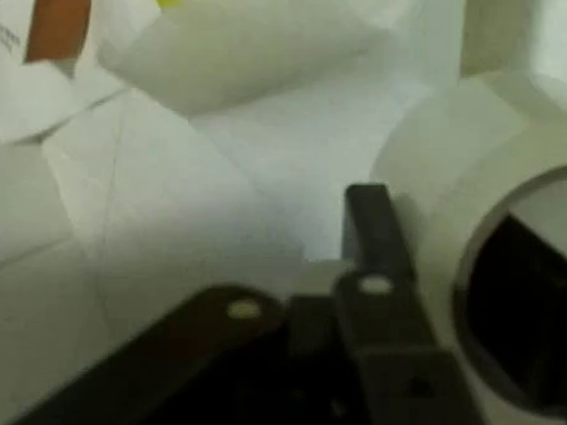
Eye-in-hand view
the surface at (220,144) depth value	35.5 cm
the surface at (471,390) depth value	9.9 cm
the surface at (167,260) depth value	41.8 cm
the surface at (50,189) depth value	46.0 cm
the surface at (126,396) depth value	10.3 cm
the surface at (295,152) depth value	33.2 cm
